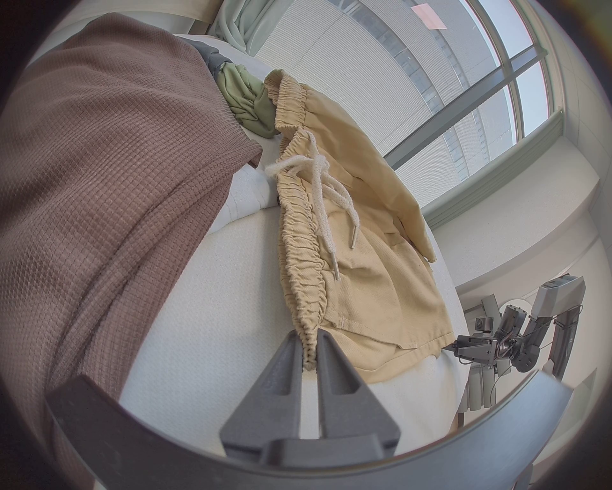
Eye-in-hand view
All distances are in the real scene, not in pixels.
(1) What is the distance between the spot at (195, 319) and the spot at (262, 332), measured point to point? Round it.
Solution: 3 centimeters
(2) What is the distance between the spot at (349, 217) and the spot at (406, 282), measured point to point? Round it.
Solution: 12 centimeters
(3) What is the distance between the spot at (334, 323) and the spot at (209, 337), measured point to point? Round it.
Solution: 7 centimeters
(4) Depth reading at the spot at (349, 217)? Round it.
Solution: 14 centimeters
(5) Is the spot at (209, 337) in front of the spot at (334, 323), as seen from the camera? Reply YES or NO.
Solution: YES
(6) Which is closer to where the photo was taken from, the spot at (448, 228) or the spot at (262, 332)?
Solution: the spot at (262, 332)
(7) Looking at this photo, would you say the spot at (406, 282) is nearer to the camera than the spot at (195, 319)? Reply YES or NO.
Solution: NO
